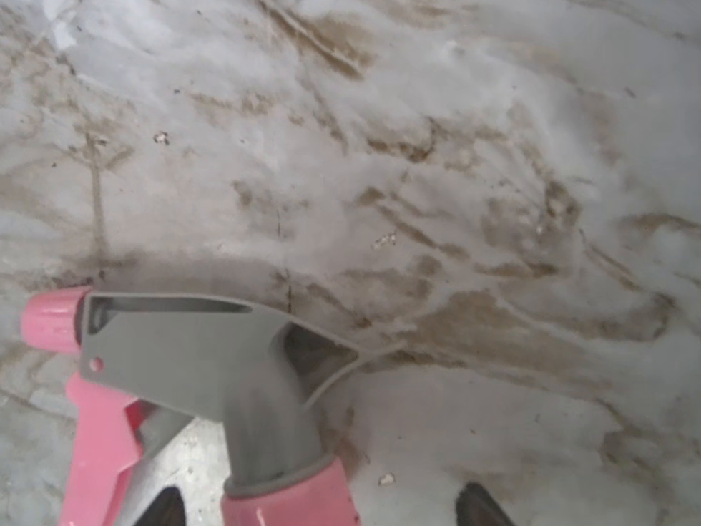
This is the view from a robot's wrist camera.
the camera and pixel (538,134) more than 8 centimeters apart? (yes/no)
yes
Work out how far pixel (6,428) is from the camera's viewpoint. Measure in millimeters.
129 millimeters
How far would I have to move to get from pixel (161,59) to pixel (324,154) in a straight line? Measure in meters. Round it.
0.05 meters
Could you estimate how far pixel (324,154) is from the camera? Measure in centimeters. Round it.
12 centimeters
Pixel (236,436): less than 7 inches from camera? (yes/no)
yes
